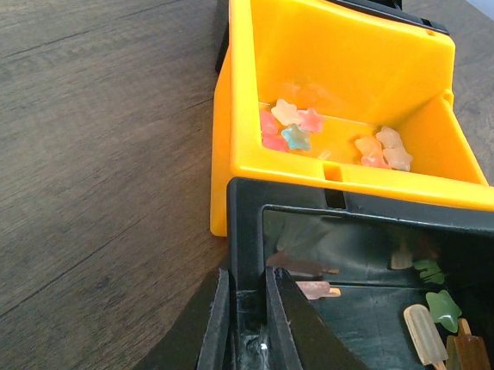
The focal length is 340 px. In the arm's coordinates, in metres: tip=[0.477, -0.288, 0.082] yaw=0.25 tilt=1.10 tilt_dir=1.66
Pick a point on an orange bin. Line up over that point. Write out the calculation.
Orange bin: pixel (369, 72)
Spot straight below the gripper: (248, 289)
Offset right in the image ~ 0.087 m
Offset up in the image ~ 0.146 m
Image right, in the arm's axes = (cos(yaw), sin(yaw)) = (cos(0.25), sin(0.25)) = (0.969, 0.247)
Image up, in the arm's axes = (-sin(yaw), cos(yaw)) = (-0.247, 0.969)
Move = offset right * image right + offset up * image up = 0.087 * (0.969, 0.247) + 0.146 * (-0.247, 0.969) = (0.048, 0.163) m
Target = tip + move = (0.477, -0.288) + (0.048, 0.163) = (0.525, -0.125) m
Distance to move = sqrt(0.048**2 + 0.163**2) = 0.170 m
Already lined up (within 0.02 m)? 0.170 >= 0.02, so no
